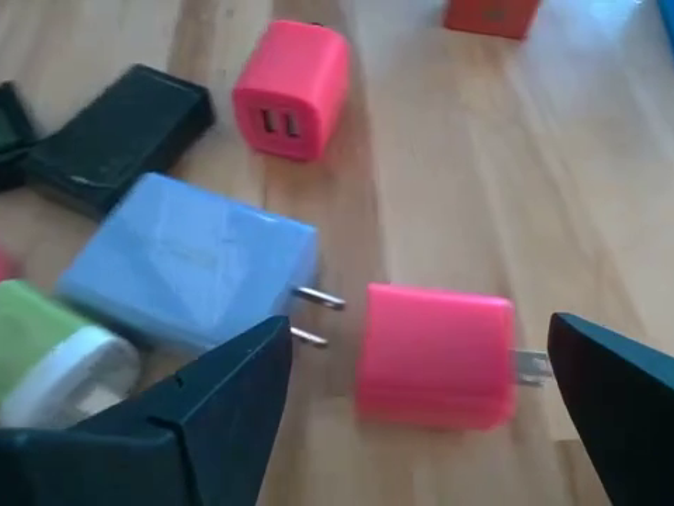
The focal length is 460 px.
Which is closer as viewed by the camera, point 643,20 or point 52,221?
point 52,221

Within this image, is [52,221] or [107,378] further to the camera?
[52,221]

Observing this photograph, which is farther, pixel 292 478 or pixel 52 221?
pixel 52 221

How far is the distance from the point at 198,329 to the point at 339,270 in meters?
0.055

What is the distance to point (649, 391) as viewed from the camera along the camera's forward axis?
67mm

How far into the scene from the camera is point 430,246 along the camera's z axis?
0.167 metres

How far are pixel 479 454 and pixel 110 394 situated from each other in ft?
0.339

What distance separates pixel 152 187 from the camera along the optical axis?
5.71 inches

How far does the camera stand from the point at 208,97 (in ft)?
0.610

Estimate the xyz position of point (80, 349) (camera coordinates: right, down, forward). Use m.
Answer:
(-0.062, 0.023, 0.117)

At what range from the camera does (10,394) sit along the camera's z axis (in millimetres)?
111

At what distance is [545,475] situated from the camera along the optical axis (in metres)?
0.128

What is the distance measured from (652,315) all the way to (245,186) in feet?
0.524

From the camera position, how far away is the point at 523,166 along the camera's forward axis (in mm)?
187

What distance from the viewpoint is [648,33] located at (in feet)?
0.776

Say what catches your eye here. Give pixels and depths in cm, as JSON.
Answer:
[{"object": "pink charger", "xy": [435, 353], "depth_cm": 11.6}]

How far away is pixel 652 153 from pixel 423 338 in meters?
0.158

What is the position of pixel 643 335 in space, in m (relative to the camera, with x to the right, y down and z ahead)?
(0.109, 0.029, 0.150)
